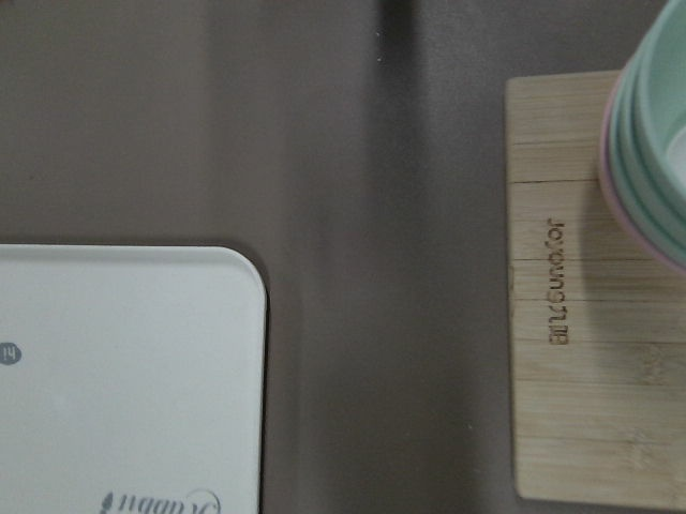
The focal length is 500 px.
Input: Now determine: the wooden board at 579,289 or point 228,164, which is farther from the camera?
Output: point 228,164
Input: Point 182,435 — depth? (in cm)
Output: 33.1 centimeters
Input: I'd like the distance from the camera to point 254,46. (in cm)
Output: 34.0 centimeters
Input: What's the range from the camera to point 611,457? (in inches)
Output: 10.4 inches
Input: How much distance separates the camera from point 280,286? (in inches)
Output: 12.8 inches
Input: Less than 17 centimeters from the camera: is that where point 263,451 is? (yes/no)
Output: no
